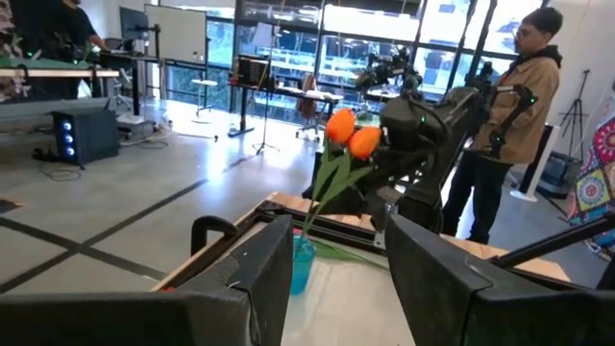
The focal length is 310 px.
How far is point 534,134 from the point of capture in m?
1.84

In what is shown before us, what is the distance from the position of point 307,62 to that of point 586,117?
396.9cm

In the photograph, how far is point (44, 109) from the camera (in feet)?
8.80

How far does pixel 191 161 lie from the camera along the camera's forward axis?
3.43 metres

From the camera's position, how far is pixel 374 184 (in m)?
0.48

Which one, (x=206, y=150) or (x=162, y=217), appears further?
(x=206, y=150)

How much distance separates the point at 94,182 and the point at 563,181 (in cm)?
545.1

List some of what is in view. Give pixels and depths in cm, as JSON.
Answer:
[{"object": "table", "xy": [336, 285], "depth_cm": 57.6}]

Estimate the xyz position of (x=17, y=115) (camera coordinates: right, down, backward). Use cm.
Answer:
(-241.0, -49.6, -253.7)

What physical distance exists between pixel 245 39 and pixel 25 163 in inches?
122.29

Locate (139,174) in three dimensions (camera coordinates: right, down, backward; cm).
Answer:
(-161.8, -1.6, -293.2)

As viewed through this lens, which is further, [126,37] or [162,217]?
[126,37]

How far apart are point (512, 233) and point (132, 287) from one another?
10.186ft

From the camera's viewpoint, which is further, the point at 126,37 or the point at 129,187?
the point at 126,37

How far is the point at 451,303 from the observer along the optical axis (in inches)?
2.57

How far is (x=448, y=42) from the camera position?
13.531ft

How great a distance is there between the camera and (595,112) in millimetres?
4242

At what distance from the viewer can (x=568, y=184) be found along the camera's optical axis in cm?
409.1
